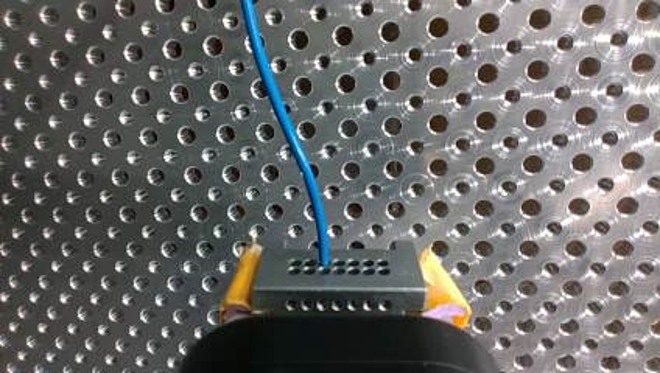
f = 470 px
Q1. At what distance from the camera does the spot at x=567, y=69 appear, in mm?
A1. The camera is separated from the spot at x=567, y=69 by 194 mm.

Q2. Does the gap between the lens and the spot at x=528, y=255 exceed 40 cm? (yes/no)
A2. No.

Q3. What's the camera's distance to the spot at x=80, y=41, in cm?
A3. The depth of the spot at x=80, y=41 is 22.5 cm.

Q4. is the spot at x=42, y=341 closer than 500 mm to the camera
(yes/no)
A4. Yes.

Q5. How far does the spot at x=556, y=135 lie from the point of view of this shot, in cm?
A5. Measured from the camera, the spot at x=556, y=135 is 20.4 cm away.

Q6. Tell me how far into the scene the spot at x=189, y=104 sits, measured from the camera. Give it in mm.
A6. In this image, the depth of the spot at x=189, y=104 is roughly 225 mm.

